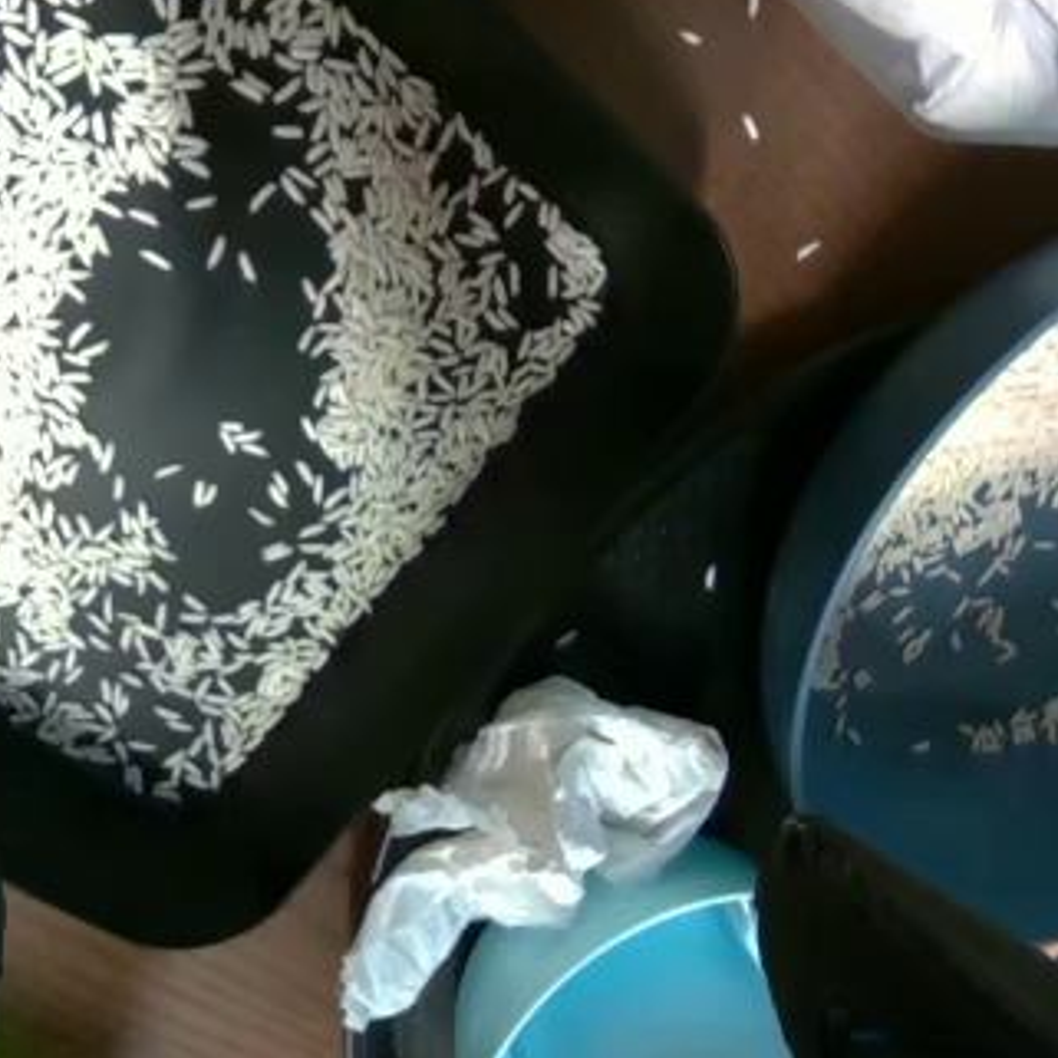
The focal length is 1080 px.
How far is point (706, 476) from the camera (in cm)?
25.4
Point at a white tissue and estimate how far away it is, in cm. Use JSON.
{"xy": [578, 792], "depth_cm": 24.1}
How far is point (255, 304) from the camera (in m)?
0.224
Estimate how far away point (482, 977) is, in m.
0.250
